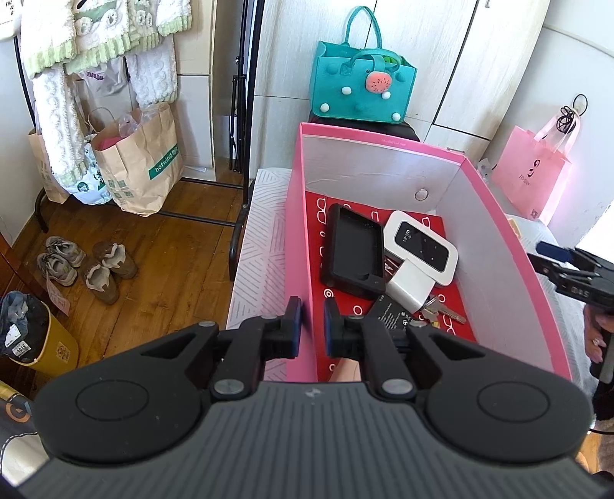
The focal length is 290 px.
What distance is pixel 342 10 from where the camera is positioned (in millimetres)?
684

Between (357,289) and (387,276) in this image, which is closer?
(357,289)

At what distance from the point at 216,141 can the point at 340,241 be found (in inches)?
43.58

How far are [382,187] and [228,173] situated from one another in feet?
3.81

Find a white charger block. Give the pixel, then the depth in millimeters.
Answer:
(411,286), 268 millimeters

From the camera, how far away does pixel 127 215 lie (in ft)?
3.57

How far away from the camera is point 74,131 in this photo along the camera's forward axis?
1.704ft

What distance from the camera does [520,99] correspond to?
0.89 metres

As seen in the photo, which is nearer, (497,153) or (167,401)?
(167,401)

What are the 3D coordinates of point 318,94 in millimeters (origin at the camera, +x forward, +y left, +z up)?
(745, -22, 404)

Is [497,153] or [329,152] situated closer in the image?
[329,152]

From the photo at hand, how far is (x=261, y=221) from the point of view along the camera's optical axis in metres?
0.32

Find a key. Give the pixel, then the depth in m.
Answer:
[445, 311], 0.274 m

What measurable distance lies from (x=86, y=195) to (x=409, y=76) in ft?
3.90

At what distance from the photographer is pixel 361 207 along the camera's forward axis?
33.7 cm

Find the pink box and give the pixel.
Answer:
(297, 238)

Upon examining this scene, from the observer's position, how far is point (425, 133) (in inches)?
42.06

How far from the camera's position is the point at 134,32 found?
0.51m

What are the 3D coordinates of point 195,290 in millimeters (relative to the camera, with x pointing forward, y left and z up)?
(938, 402, -185)

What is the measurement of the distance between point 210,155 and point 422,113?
913 millimetres

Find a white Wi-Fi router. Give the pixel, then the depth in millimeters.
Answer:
[420, 246], 307 millimeters

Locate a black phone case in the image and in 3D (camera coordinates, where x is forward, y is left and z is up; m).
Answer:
[357, 251], at (0.280, -0.046, -0.014)
